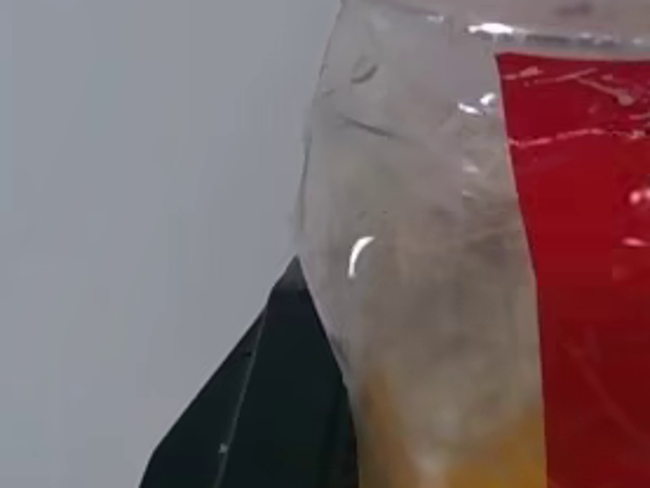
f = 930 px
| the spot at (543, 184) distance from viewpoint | 0.06 m |
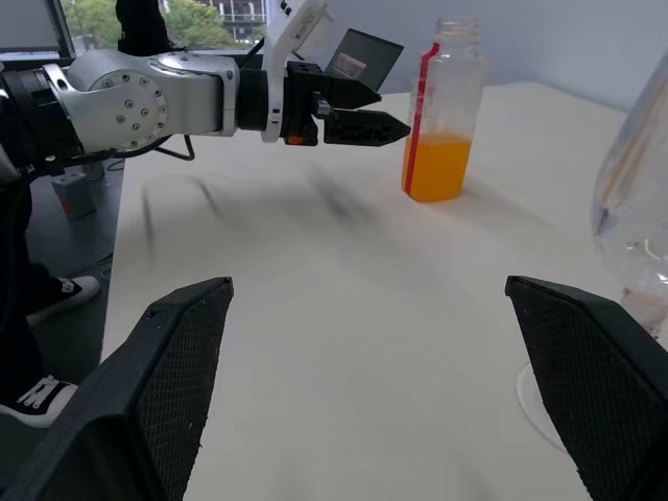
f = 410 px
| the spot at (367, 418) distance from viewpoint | 0.21 m |
